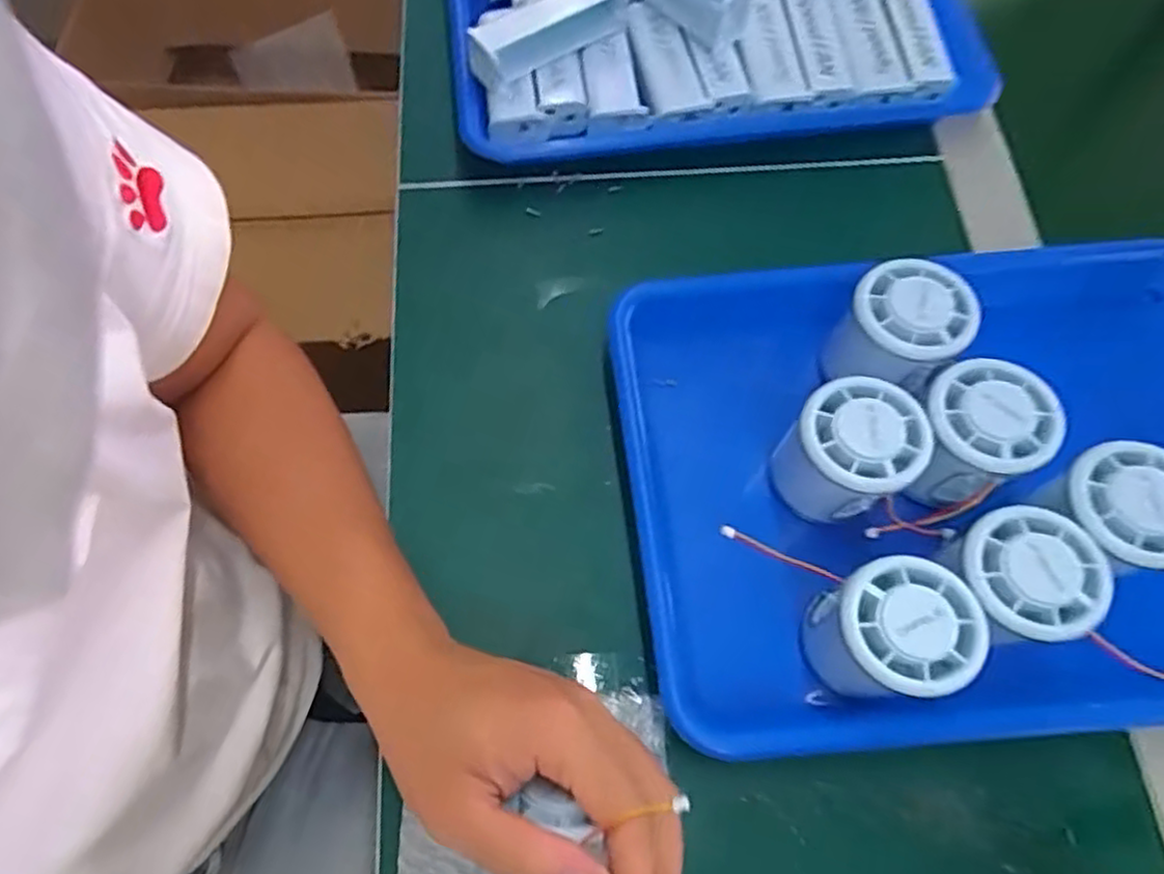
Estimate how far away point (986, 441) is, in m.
0.33
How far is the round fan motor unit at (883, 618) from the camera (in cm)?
32.4
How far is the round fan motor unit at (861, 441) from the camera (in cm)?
35.7
